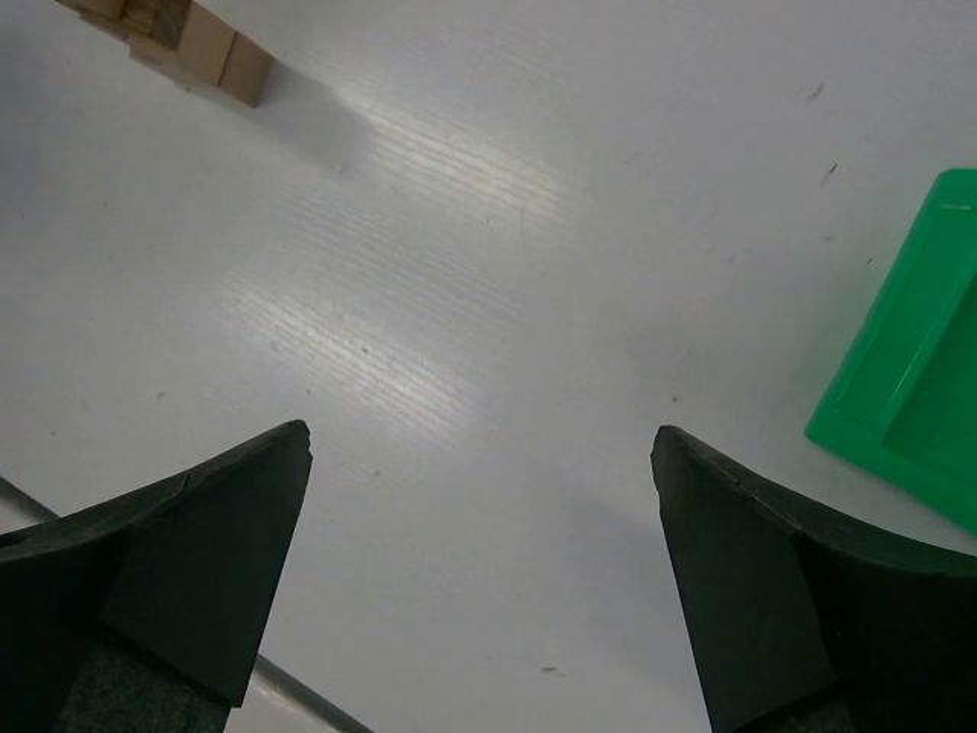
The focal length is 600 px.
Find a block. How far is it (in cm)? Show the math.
Position in the image: (249, 61)
Edges: (237, 97), (255, 44)
Span in the image = √((255 - 237)² + (97 - 44)²) = 56 px
Real span ≈ 2.9 cm
Depth = focal length × real span / span in the image = 600 × 2.9 / 56 = 31.1 cm
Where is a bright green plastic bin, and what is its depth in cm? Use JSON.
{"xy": [896, 411], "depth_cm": 22.6}
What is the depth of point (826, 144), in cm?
26.7
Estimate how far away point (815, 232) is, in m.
0.271
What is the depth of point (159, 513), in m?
0.089
